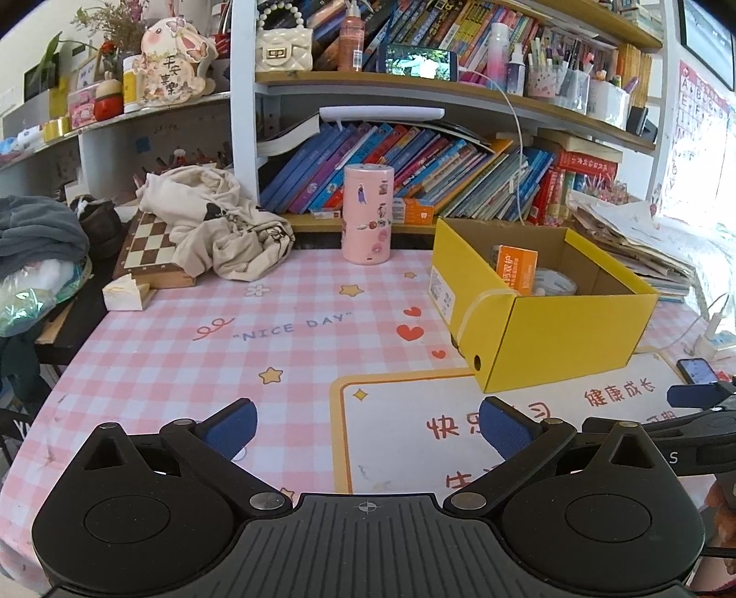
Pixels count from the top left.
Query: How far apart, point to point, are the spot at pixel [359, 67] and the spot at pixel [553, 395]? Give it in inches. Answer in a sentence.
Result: Taking depth into account, the spot at pixel [359, 67] and the spot at pixel [553, 395] are 23.4in apart.
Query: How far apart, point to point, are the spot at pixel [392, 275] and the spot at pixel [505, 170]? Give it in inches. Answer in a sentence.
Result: Taking depth into account, the spot at pixel [392, 275] and the spot at pixel [505, 170] are 15.0in apart.
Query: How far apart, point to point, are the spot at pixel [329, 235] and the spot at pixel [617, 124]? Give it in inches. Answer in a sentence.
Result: Taking depth into account, the spot at pixel [329, 235] and the spot at pixel [617, 124] are 27.9in apart.
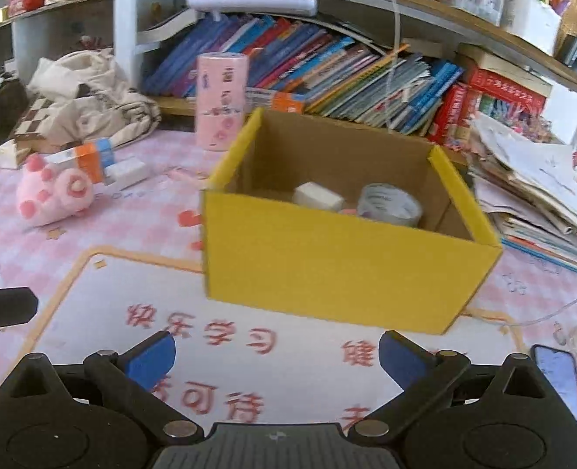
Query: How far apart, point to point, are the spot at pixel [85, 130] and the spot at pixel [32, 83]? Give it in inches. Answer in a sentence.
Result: Taking depth into account, the spot at pixel [85, 130] and the spot at pixel [32, 83] are 6.5in apart.
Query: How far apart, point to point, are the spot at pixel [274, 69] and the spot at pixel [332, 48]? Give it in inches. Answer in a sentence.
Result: Taking depth into account, the spot at pixel [274, 69] and the spot at pixel [332, 48] are 4.8in apart.
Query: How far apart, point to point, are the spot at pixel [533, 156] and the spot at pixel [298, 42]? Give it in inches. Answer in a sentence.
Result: Taking depth into account, the spot at pixel [533, 156] and the spot at pixel [298, 42] are 20.0in apart.
